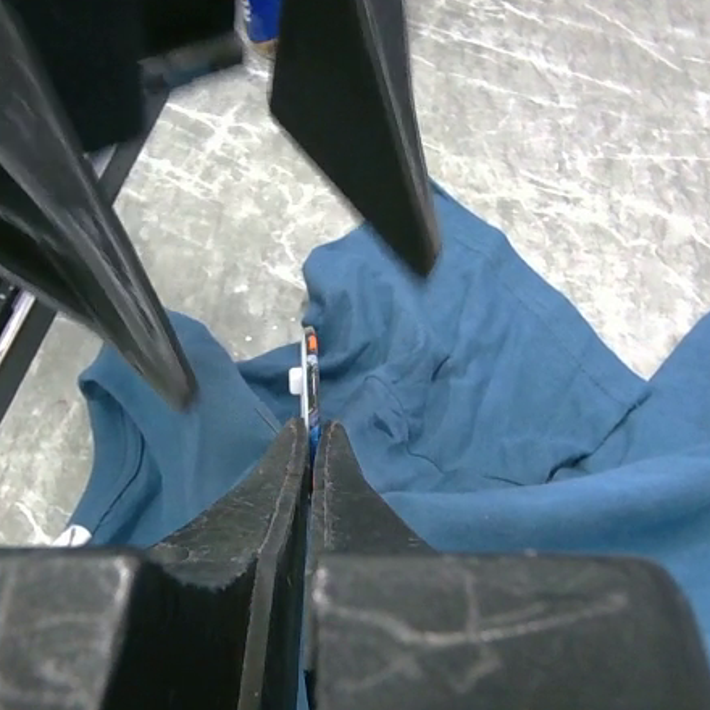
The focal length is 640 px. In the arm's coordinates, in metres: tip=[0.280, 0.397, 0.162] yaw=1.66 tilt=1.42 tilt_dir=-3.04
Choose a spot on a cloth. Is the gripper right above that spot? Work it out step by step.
Cloth: at (502, 428)
Going straight down, the gripper lands at: (352, 574)
Offset right in the image ≈ 0.071 m
Offset up in the image ≈ 0.065 m
Image right, in the arm's axes = (cos(yaw), sin(yaw)) = (cos(1.66), sin(1.66)) = (-0.089, 0.996)
Image up, in the arm's axes = (-sin(yaw), cos(yaw)) = (-0.996, -0.089)
Move = offset right * image right + offset up * image up = 0.071 * (-0.089, 0.996) + 0.065 * (-0.996, -0.089) = (-0.071, 0.065) m
Goal = tip + move = (0.280, 0.397) + (-0.071, 0.065) = (0.209, 0.462) m
Length of the move = sqrt((-0.071)^2 + 0.065^2) = 0.096 m
Lined up (within 0.02 m)? 0.096 >= 0.02, so no
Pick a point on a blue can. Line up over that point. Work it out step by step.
Blue can: at (262, 8)
Going straight down, the gripper lands at: (352, 574)
Offset right in the image ≈ -0.057 m
Offset up in the image ≈ 0.366 m
Image right, in the arm's axes = (cos(yaw), sin(yaw)) = (cos(1.66), sin(1.66)) = (-0.089, 0.996)
Image up, in the arm's axes = (-sin(yaw), cos(yaw)) = (-0.996, -0.089)
Move = offset right * image right + offset up * image up = -0.057 * (-0.089, 0.996) + 0.366 * (-0.996, -0.089) = (-0.359, -0.089) m
Goal = tip + move = (0.280, 0.397) + (-0.359, -0.089) = (-0.079, 0.308) m
Length of the move = sqrt((-0.359)^2 + (-0.089)^2) = 0.370 m
Lined up before the move (within 0.02 m)? 0.370 >= 0.02, so no
